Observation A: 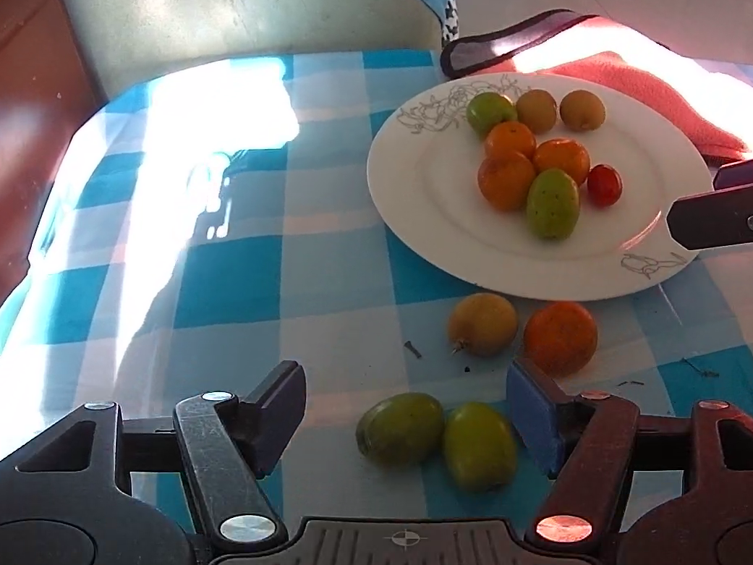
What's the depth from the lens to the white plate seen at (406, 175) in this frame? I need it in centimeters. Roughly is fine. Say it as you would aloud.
thirty-one centimetres
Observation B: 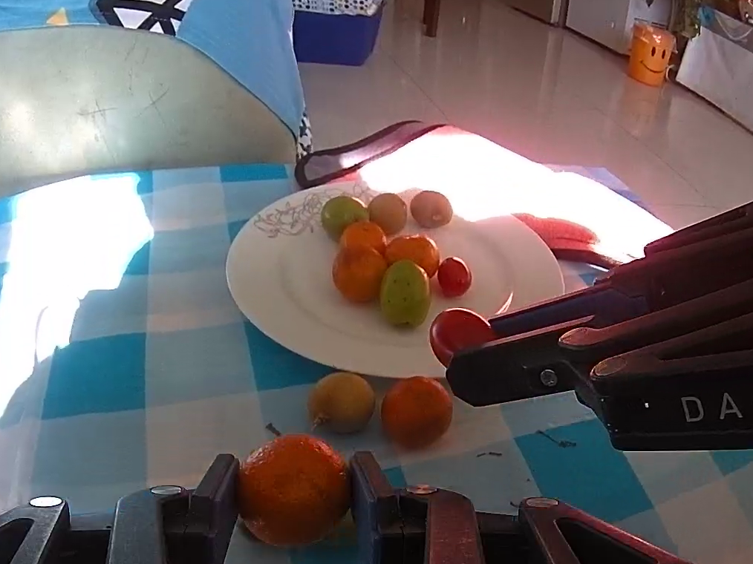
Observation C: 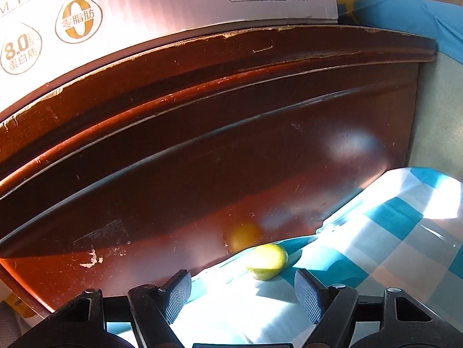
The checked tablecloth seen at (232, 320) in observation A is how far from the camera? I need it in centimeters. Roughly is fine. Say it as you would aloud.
twenty-five centimetres
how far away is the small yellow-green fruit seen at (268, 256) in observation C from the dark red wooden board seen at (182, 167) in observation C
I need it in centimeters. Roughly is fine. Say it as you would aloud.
ten centimetres
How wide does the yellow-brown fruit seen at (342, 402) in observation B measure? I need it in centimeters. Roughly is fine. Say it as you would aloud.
three centimetres
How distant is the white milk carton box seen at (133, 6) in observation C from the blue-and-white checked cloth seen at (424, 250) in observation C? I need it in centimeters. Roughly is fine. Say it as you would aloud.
thirty centimetres
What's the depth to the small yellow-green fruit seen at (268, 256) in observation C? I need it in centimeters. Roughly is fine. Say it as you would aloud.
twenty centimetres
